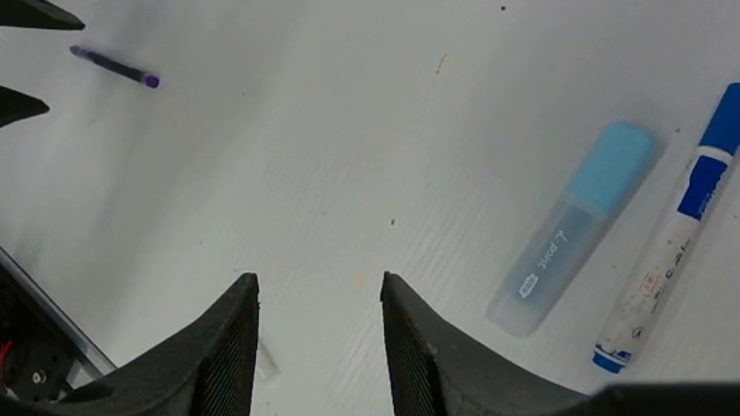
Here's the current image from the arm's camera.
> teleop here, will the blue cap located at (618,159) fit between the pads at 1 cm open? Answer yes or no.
no
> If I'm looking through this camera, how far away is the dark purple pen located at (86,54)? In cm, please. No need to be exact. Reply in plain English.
From the viewpoint of this photo, the dark purple pen located at (86,54) is 47 cm away.
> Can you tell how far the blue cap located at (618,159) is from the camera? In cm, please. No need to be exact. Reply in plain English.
The blue cap located at (618,159) is at a depth of 26 cm.
